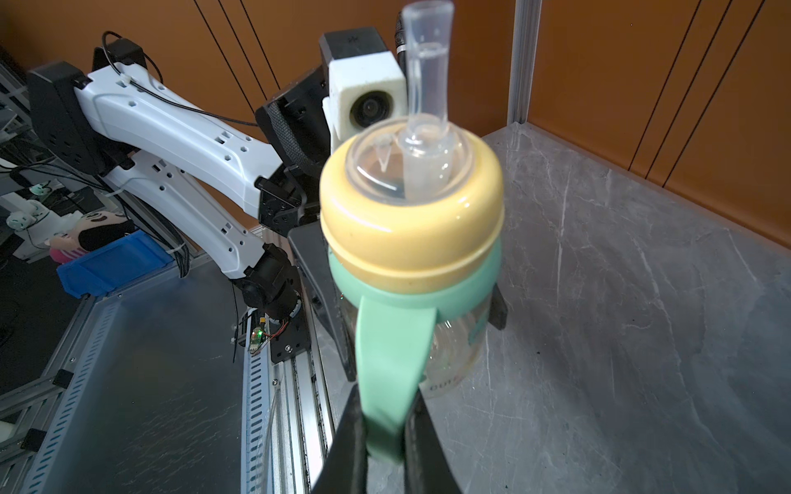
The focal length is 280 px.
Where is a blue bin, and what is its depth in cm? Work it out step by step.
Location: (100, 271)
Endpoints: (105, 245), (123, 284)
Size in pixels = sqrt((123 - 105)^2 + (284 - 245)^2) = 43 px
Real size ≈ 11.0 cm
Depth = focal length * real size / size in pixels = 280 * 11.0 / 43 = 71.6 cm
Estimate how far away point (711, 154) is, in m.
0.485
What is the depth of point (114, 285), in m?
0.729
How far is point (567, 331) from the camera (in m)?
0.411
